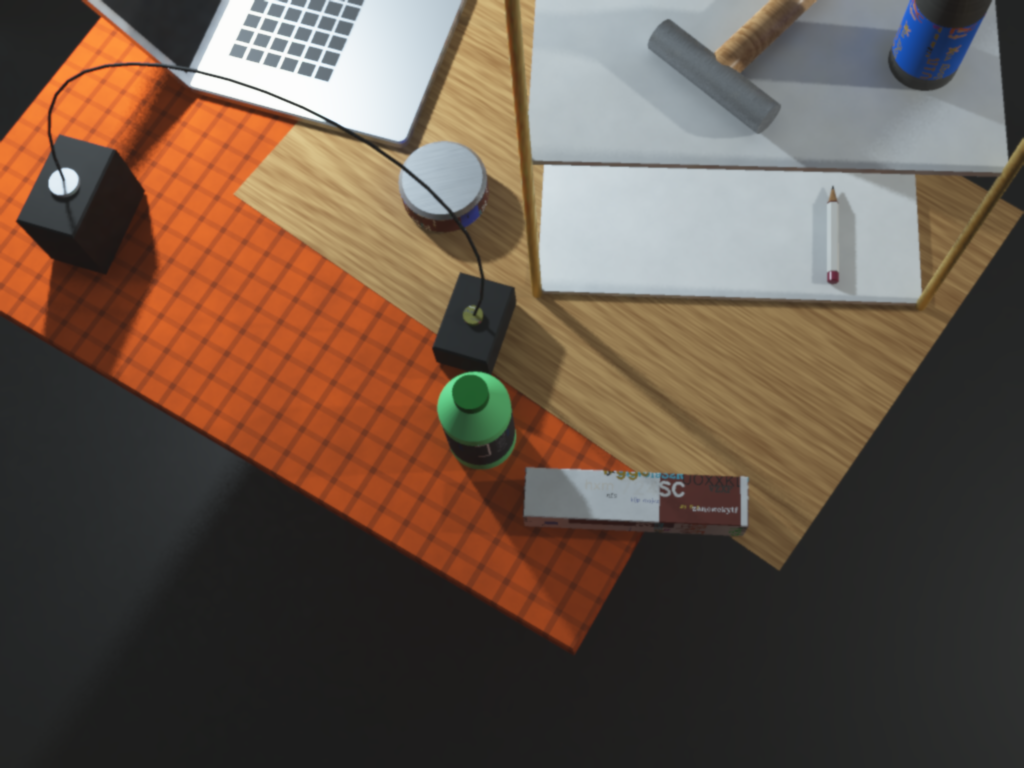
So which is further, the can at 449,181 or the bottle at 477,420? The can
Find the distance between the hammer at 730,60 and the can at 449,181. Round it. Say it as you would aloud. Thirty-four centimetres
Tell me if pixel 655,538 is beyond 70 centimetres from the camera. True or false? True
